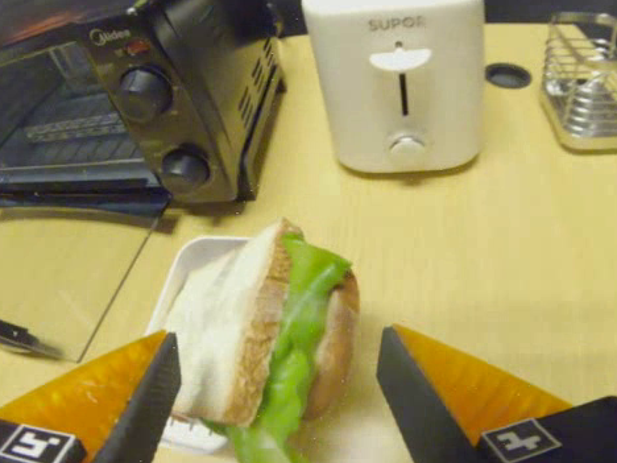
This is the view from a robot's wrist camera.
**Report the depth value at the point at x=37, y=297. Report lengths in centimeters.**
32.7

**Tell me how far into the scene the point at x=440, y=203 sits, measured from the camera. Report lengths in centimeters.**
33.3

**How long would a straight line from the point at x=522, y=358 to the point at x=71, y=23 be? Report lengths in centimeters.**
37.0

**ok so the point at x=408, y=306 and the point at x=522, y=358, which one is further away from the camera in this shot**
point at x=408, y=306

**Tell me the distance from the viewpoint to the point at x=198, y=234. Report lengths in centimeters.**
35.1

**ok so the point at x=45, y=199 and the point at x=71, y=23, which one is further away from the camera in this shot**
point at x=45, y=199

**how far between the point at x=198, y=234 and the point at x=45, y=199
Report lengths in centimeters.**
16.8

